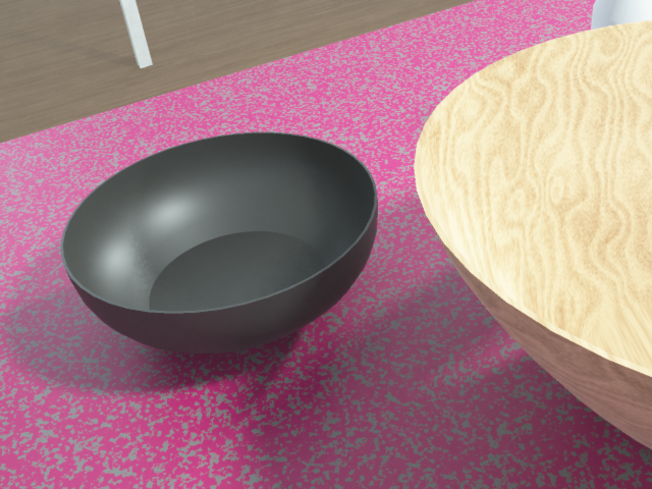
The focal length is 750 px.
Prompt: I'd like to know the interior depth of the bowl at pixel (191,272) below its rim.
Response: 4.8 centimetres

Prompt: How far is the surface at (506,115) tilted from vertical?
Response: 28 degrees

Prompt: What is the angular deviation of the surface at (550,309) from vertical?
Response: 37 degrees

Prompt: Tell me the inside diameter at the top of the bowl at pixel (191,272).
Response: 15.2 centimetres

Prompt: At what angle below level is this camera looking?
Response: 36 degrees

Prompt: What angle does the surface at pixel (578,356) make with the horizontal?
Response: 69 degrees

